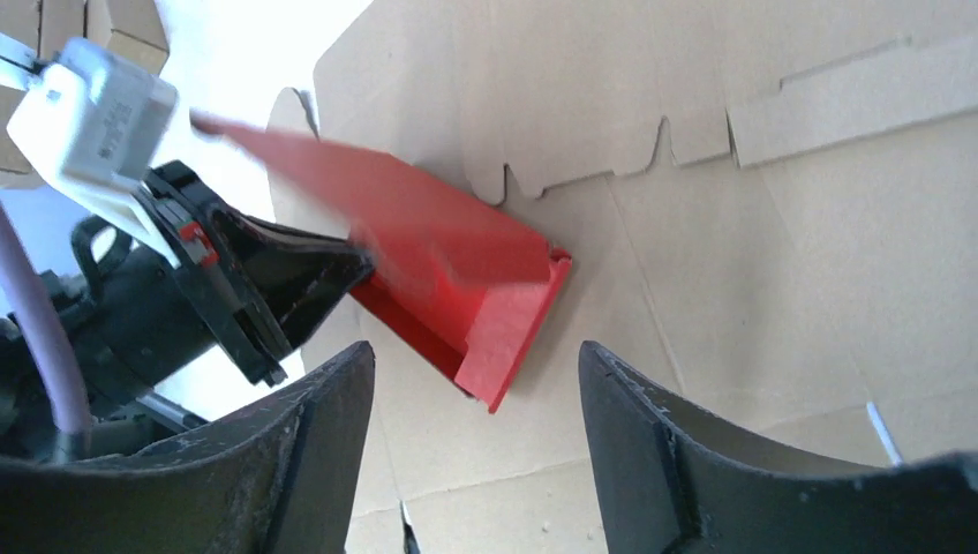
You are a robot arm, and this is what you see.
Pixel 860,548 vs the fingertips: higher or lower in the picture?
Lower.
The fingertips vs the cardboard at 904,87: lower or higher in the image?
Lower.
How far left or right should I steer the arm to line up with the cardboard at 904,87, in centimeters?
Right: 14.8 centimeters.
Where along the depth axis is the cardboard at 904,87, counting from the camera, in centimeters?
~17.0 centimeters.
